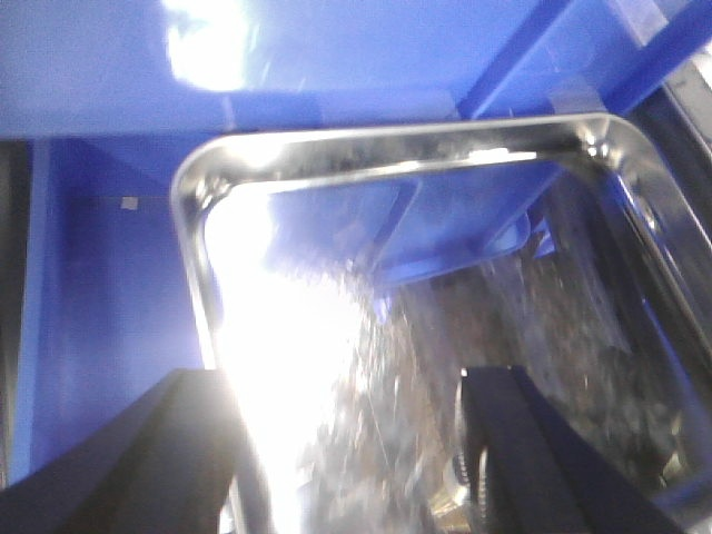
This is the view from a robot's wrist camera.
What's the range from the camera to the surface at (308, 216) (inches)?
Around 10.6 inches
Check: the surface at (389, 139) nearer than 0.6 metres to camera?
Yes
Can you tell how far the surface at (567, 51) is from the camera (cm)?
Around 25.4 centimetres
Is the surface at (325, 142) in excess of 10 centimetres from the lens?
Yes
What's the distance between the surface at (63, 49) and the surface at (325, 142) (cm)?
Around 10.1 centimetres
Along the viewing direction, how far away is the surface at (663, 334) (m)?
Around 0.293 metres
